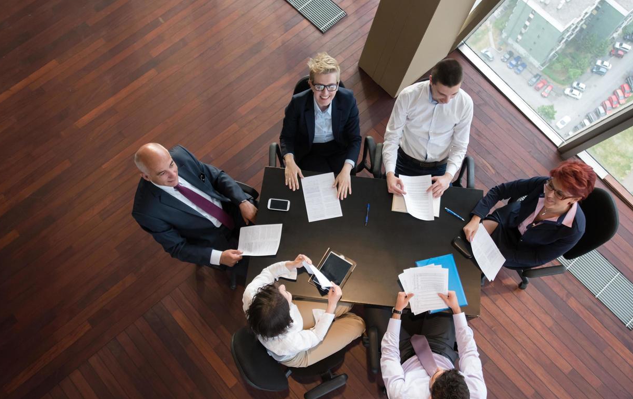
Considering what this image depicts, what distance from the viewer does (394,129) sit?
3.14m

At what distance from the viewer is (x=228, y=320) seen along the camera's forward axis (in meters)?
3.57

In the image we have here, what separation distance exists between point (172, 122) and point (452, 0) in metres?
2.78

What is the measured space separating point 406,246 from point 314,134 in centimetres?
115

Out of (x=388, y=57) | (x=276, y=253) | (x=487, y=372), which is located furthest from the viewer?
(x=388, y=57)

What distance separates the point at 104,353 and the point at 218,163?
6.20 feet

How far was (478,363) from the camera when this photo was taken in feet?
7.95

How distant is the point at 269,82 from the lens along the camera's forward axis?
4428mm

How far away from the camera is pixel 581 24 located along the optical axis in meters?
3.50

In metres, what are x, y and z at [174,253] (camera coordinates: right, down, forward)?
(-0.95, 0.37, 2.88)

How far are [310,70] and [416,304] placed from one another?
1.61 metres

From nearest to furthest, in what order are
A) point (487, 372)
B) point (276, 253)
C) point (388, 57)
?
point (276, 253), point (487, 372), point (388, 57)

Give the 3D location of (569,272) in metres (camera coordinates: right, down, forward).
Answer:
(2.28, 0.66, 3.71)

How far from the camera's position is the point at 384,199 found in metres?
2.78

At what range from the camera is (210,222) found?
2.99 meters

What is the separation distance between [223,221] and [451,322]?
68.3 inches

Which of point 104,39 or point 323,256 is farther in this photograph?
point 104,39

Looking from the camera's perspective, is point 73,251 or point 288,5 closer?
point 73,251

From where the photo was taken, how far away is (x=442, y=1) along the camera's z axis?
3.31m

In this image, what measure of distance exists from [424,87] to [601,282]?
2.45m

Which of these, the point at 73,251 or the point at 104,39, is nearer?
the point at 73,251

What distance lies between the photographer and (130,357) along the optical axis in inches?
137

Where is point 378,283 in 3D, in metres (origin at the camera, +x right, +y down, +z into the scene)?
(0.37, 0.50, 2.52)
